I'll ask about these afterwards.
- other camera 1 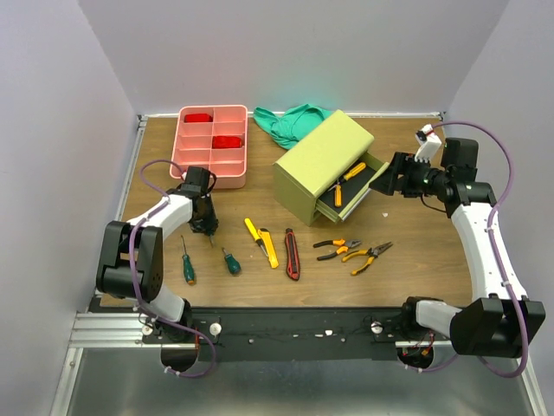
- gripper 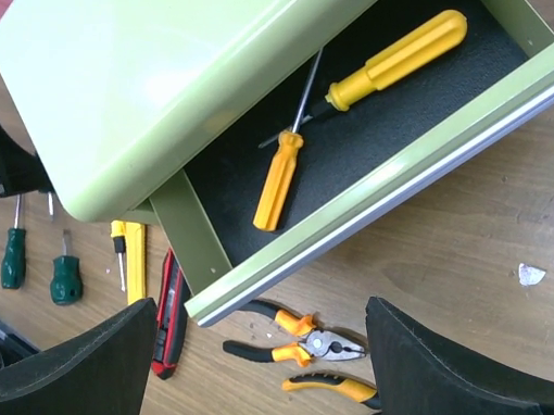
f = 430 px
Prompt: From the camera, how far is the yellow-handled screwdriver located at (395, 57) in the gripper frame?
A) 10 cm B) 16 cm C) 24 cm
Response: C) 24 cm

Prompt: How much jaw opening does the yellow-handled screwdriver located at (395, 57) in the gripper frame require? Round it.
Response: 2 cm

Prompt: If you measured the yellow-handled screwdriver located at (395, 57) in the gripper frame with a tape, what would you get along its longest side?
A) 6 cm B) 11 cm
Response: B) 11 cm

